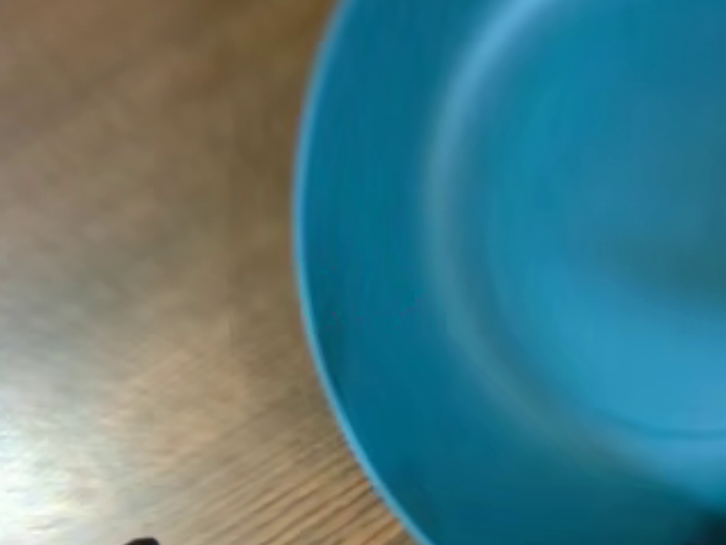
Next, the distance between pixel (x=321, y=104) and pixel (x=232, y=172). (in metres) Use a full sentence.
From pixel (x=321, y=104) to pixel (x=232, y=172) it is 0.057 m.
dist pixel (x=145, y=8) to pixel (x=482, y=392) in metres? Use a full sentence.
The vector from pixel (x=145, y=8) to pixel (x=482, y=392) has a length of 0.134 m.
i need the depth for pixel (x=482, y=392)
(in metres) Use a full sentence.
The camera is separated from pixel (x=482, y=392) by 0.193 m.
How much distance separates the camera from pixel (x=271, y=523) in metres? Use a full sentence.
Seen from the camera, pixel (x=271, y=523) lies at a depth of 0.212 m.
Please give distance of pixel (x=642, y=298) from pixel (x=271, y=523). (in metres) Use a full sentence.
distance from pixel (x=642, y=298) to pixel (x=271, y=523) is roughly 0.122 m
